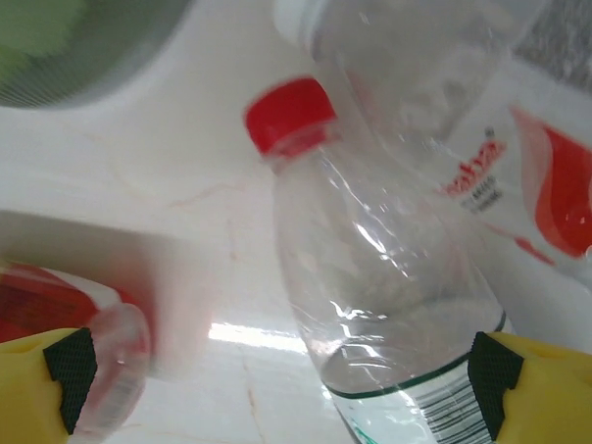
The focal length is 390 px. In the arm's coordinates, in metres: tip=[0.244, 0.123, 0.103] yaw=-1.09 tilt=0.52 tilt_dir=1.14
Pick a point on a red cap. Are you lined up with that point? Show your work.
Red cap: pixel (296, 104)
Spot straight below the gripper: (343, 275)
Error right in the picture ~ -0.011 m
Error up in the picture ~ 0.070 m
Picture right, in the arm's axes = (cos(yaw), sin(yaw)) = (cos(-1.09), sin(-1.09)) = (0.462, -0.887)
Picture up, in the arm's axes = (-sin(yaw), cos(yaw)) = (0.887, 0.462)
Move = error right * picture right + error up * picture up = -0.011 * (0.462, -0.887) + 0.070 * (0.887, 0.462) = (0.057, 0.042) m
Goal = tip + move = (0.244, 0.123) + (0.057, 0.042) = (0.301, 0.165) m
Length of the move = sqrt(0.057**2 + 0.042**2) = 0.071 m
Lined up (within 0.02 m)? 0.071 >= 0.02, so no
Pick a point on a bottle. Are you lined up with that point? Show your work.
Bottle: pixel (467, 70)
Spot straight below the gripper: (343, 275)
Error right in the picture ~ 0.041 m
Error up in the picture ~ 0.071 m
Picture right, in the arm's axes = (cos(yaw), sin(yaw)) = (cos(-1.09), sin(-1.09)) = (0.462, -0.887)
Picture up, in the arm's axes = (-sin(yaw), cos(yaw)) = (0.887, 0.462)
Move = error right * picture right + error up * picture up = 0.041 * (0.462, -0.887) + 0.071 * (0.887, 0.462) = (0.082, -0.004) m
Goal = tip + move = (0.244, 0.123) + (0.082, -0.004) = (0.326, 0.119) m
Length of the move = sqrt(0.082**2 + (-0.004)**2) = 0.082 m
Lined up (within 0.02 m)? 0.082 >= 0.02, so no
